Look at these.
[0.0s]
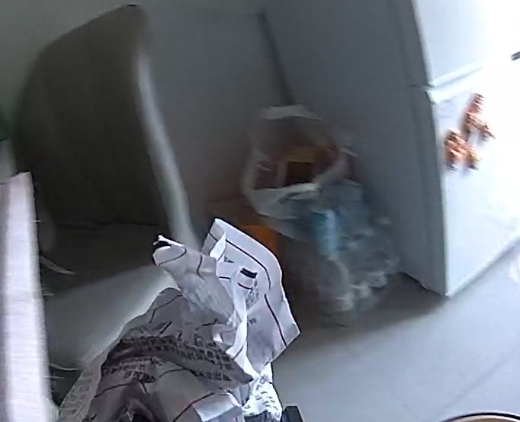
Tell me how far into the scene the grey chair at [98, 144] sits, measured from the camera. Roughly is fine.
981 mm.
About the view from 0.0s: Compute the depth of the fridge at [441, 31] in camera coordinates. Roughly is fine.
855 mm.
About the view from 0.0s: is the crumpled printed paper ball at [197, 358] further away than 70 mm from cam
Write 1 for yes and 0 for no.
1
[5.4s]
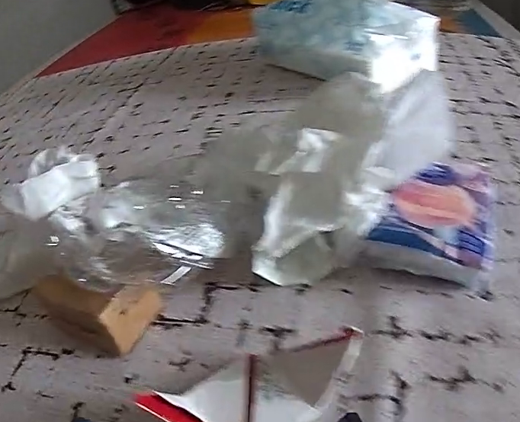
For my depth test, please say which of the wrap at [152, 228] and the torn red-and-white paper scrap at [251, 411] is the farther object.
The wrap.
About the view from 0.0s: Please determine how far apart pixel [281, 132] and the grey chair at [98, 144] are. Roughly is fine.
502 mm.
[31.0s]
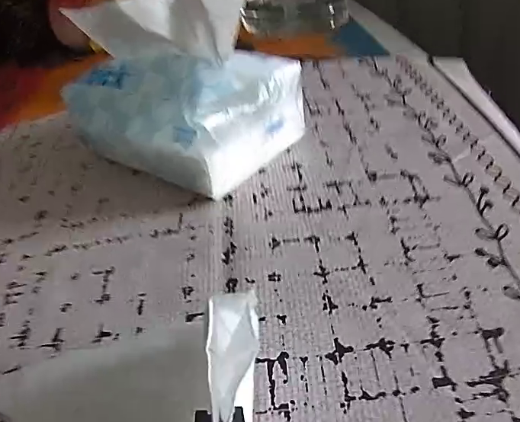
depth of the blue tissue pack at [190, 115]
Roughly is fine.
247 mm.
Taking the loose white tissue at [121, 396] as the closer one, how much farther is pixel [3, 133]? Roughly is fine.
264 mm.
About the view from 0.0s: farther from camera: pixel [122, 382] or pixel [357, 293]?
Pixel [357, 293].
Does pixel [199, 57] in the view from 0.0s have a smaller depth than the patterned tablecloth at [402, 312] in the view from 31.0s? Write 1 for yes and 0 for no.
0
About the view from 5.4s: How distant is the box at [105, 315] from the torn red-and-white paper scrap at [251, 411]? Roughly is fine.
67 mm.
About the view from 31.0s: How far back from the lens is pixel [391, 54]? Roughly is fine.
423 mm.
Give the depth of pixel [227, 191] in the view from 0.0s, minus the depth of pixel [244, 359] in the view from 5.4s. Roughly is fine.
1197 mm.
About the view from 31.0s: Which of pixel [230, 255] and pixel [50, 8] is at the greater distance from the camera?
Pixel [50, 8].
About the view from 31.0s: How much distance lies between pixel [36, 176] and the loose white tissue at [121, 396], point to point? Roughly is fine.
231 mm.
